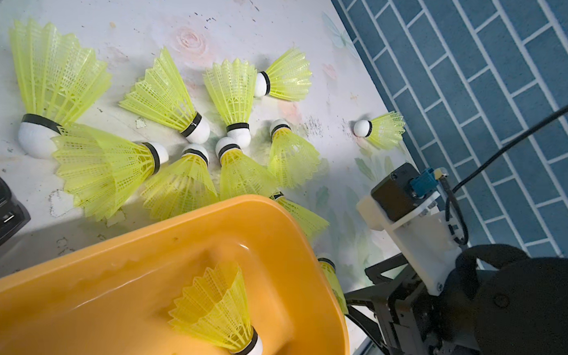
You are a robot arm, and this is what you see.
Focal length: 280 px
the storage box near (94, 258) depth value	13.8 cm
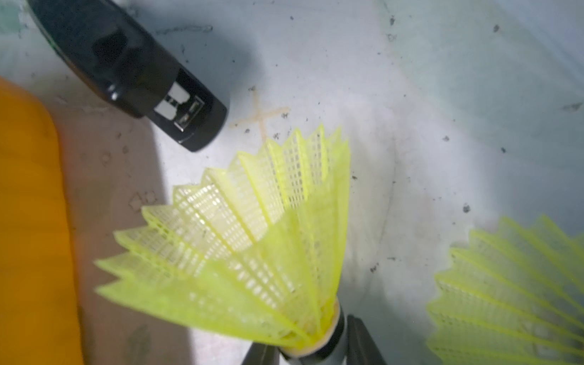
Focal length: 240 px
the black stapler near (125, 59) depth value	9.1 cm
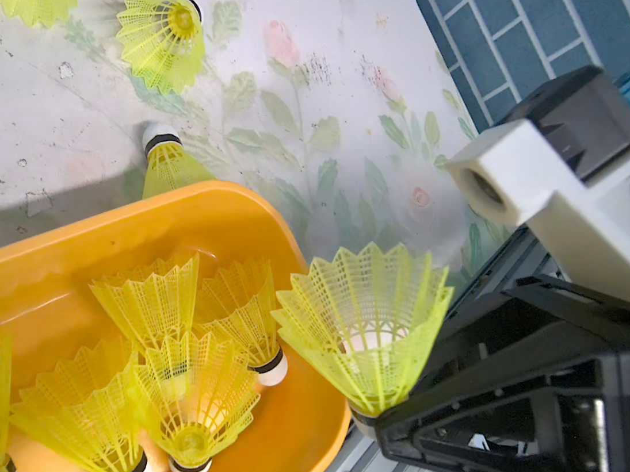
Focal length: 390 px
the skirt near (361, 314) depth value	16.6 cm
